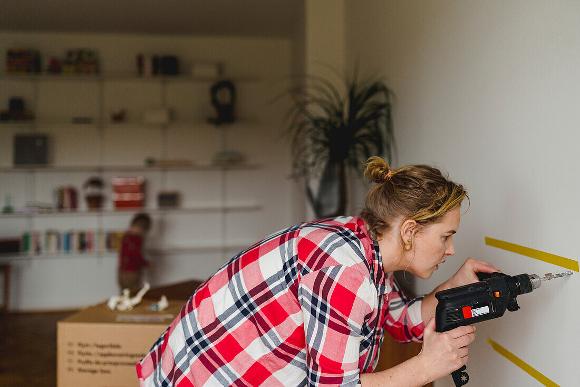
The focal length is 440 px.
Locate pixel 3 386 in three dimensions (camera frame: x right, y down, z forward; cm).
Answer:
(-180, 121, 274)

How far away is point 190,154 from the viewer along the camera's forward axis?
475 cm

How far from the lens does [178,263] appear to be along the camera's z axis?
479 centimetres

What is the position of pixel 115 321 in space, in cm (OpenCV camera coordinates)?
(-67, 49, 166)

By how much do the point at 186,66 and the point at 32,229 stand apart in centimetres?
235

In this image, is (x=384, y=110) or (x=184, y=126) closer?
(x=384, y=110)

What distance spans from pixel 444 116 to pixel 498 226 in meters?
0.51

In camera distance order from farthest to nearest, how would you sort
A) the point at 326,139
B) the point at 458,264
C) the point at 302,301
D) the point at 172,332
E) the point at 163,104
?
the point at 163,104 > the point at 326,139 > the point at 458,264 > the point at 172,332 > the point at 302,301

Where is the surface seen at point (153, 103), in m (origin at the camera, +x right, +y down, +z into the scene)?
(-1.47, -0.97, 4.69)

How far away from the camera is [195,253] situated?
4.82 meters

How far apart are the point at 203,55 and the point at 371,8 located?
8.98 feet

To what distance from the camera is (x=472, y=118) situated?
134 centimetres

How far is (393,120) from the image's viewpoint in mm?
2133

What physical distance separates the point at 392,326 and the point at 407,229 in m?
0.39

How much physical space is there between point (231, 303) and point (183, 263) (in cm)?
397

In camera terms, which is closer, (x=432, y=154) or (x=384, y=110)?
(x=432, y=154)

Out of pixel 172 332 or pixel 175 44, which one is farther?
pixel 175 44

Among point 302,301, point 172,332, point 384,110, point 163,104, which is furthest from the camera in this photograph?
point 163,104

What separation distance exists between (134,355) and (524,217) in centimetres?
141

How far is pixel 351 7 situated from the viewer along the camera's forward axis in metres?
2.94

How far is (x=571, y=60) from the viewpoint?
91 centimetres

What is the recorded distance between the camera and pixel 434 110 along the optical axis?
1.64 m

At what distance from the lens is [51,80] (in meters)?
4.54
